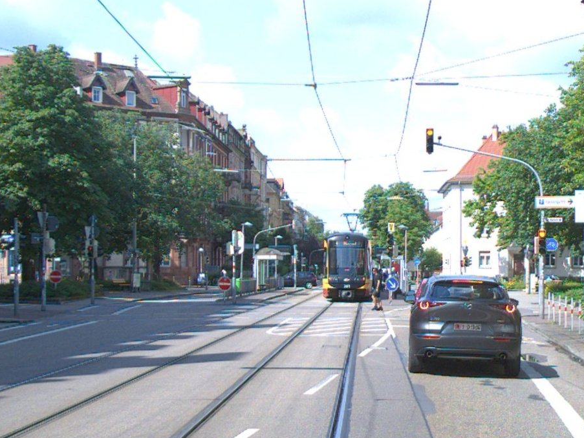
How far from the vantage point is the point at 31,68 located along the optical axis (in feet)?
198

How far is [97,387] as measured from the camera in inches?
570

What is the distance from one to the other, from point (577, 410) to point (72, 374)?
26.4 ft

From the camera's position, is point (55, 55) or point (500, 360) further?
point (55, 55)

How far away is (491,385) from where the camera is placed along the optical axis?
48.2 ft

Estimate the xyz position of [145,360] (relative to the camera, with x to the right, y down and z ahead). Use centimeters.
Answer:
(-261, 241, 1915)

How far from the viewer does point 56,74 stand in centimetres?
6031

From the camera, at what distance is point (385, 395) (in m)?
13.1

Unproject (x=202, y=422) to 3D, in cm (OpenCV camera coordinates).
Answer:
(-95, 206, 1126)

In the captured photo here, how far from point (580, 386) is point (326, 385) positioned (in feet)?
12.7

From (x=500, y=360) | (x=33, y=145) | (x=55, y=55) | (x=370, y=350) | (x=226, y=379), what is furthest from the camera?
(x=55, y=55)

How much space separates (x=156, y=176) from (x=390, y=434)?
67358 mm

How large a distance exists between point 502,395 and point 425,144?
79.8 feet

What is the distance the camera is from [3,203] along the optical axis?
2305 inches

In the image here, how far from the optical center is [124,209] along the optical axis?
228ft

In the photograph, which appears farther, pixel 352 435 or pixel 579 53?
pixel 579 53

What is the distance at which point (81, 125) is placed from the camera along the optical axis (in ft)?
205

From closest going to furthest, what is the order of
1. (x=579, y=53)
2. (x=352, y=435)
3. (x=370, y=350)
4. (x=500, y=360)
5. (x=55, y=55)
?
(x=352, y=435), (x=500, y=360), (x=370, y=350), (x=579, y=53), (x=55, y=55)

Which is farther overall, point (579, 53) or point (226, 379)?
point (579, 53)

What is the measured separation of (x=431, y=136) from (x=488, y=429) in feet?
90.1

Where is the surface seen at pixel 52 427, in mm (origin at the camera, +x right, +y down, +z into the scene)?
(-2370, 1998, 10755)

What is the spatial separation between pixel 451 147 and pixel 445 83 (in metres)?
4.24

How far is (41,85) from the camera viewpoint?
62.1m
